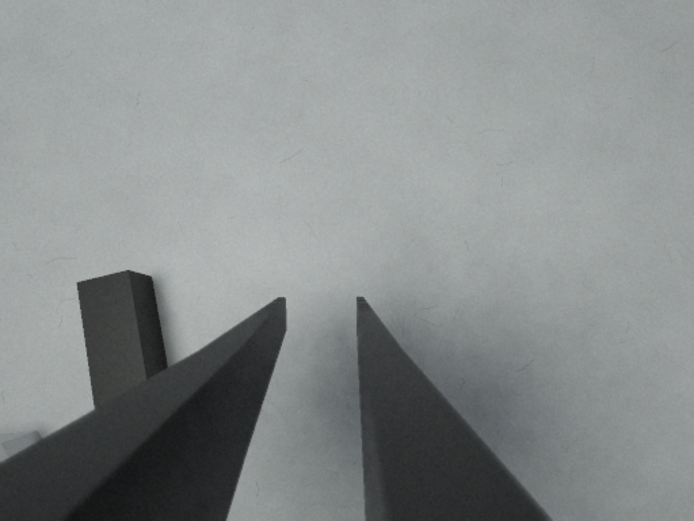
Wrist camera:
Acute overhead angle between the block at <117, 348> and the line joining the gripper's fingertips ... 75 deg
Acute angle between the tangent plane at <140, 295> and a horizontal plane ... 90 deg
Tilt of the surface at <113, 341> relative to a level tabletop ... 0 deg
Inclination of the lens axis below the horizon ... 80 deg
